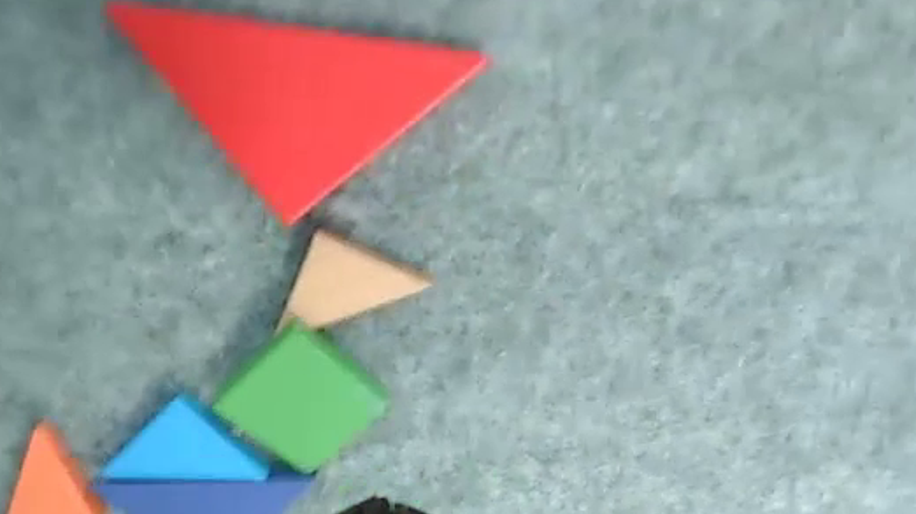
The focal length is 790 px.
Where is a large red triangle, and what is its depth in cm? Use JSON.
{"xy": [292, 85], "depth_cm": 19.9}
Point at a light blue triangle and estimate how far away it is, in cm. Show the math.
Pixel: (181, 449)
Opposite edges: (185, 393), (185, 481)
Span in pixels = 481 - 393 = 88 px
Real span ≈ 2.6 cm
Depth = focal length · real span / span in pixels = 790 · 2.6 / 88 = 23.3 cm
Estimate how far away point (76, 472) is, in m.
0.236
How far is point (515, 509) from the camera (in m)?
0.246
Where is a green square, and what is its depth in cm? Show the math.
Pixel: (300, 393)
Opposite edges: (260, 448), (346, 352)
Span in pixels = √((346 - 260)² + (448 - 352)²) = 129 px
Real span ≈ 3.7 cm
Depth = focal length · real span / span in pixels = 790 · 3.7 / 129 = 22.7 cm
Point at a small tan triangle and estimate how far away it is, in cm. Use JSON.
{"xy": [348, 281], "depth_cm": 21.4}
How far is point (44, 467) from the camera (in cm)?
23.0
